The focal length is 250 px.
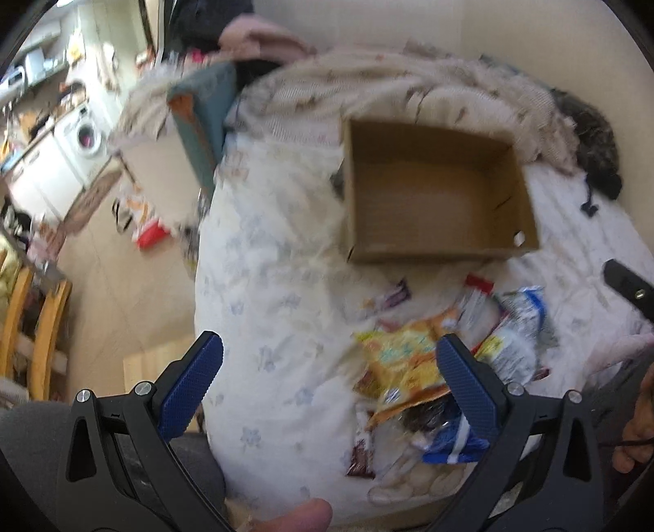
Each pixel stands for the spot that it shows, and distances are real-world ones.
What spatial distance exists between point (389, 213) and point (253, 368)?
0.954 feet

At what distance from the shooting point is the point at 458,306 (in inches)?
11.92

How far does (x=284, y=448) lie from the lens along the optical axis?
8.40 inches

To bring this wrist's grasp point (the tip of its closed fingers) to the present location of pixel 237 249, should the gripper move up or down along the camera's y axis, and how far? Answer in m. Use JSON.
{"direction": "up", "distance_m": 0.054}

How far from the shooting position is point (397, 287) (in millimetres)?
314

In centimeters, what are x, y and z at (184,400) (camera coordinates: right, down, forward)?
(-5.2, 4.9, 6.9)

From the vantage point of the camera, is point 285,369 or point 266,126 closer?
point 285,369

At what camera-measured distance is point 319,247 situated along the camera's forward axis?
0.37m

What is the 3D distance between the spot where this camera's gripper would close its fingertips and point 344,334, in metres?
0.17

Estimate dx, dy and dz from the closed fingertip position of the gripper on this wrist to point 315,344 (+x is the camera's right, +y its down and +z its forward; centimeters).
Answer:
(-1.5, 6.3, 15.8)

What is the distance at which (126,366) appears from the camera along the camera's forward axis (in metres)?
0.56

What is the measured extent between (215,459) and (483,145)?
0.57 meters

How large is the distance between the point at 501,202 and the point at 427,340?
0.982ft

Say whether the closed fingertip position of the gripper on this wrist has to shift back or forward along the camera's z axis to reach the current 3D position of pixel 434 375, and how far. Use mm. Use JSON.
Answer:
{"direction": "forward", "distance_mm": 79}

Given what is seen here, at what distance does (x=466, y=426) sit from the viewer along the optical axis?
0.18 m

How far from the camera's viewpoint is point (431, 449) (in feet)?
0.61

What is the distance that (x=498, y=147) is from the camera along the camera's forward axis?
1.028 feet

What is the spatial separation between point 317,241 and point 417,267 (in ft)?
0.50

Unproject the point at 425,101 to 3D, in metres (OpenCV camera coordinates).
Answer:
(0.241, -0.399, 0.499)

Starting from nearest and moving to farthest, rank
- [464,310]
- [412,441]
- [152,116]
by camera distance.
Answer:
[412,441] → [464,310] → [152,116]

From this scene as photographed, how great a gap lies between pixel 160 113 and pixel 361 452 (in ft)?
3.00

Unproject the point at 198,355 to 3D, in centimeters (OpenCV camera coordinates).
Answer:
(-5.1, 3.7, 8.5)

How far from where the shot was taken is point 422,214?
37.5 centimetres

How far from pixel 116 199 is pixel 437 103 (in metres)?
1.47

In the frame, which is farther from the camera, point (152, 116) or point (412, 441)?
point (152, 116)

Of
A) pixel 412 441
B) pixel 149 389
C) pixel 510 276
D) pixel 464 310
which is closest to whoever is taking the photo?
pixel 149 389

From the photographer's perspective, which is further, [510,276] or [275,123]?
[275,123]
